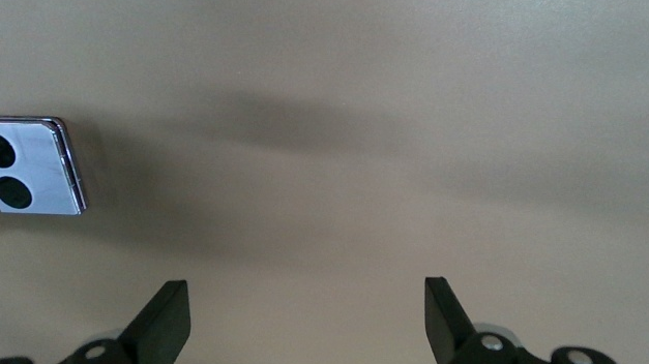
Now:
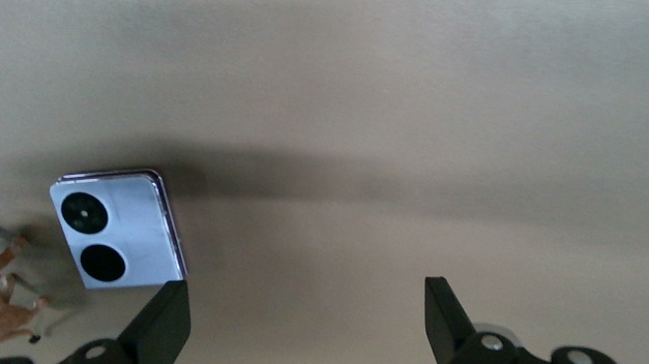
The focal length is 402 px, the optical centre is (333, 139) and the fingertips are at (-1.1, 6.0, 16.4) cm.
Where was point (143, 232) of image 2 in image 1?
[45, 170]
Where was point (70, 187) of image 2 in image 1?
out of view
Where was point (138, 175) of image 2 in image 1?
[38, 123]
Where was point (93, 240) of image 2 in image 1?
[4, 173]
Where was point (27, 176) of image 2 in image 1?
out of view
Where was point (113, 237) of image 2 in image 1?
[20, 172]
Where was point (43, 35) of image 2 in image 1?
out of view
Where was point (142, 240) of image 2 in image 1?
[44, 176]
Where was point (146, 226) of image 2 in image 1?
[47, 166]
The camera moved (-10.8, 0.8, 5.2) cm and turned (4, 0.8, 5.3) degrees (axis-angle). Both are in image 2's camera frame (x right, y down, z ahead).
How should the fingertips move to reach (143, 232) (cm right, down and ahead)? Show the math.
Match in image 1: (45, 170)
Lens distortion: small
With the camera's turn undone = (45, 170) rotated by (-4, -0.8, -5.3) degrees = (39, 226)
Disparity in x = 39 - 143 = -104 px
Pixels from centre = 39 - 333 = -294 px
Depth = (focal length × move right - pixels from centre × move ahead) / disparity = (402 × (-10.8) - (-294) × 5.2) / (-104) = (-4341.6 - (-1528.8)) / (-104) = -2812.8 / (-104) = 27.0 cm
Right of the camera ≈ -12.9 cm
Down from the camera ≈ 6.4 cm
From the fingertips = (right, down, depth) - fingertips = (-12.9, 6.4, 27.0) - (-1.1, 6.0, 16.4) = (-11.8, 0.4, 10.6) cm
Between the fingers? no
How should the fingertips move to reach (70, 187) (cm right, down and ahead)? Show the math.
Match in image 1: out of view, so can't triangulate
Depth by eye ≈ 25.3 cm
Right of the camera ≈ -16.8 cm
Down from the camera ≈ 3.1 cm
From the fingertips = (right, down, depth) - fingertips = (-16.8, 3.1, 25.3) - (-1.1, 6.0, 16.4) = (-15.7, -2.9, 8.9) cm
Between the fingers? no
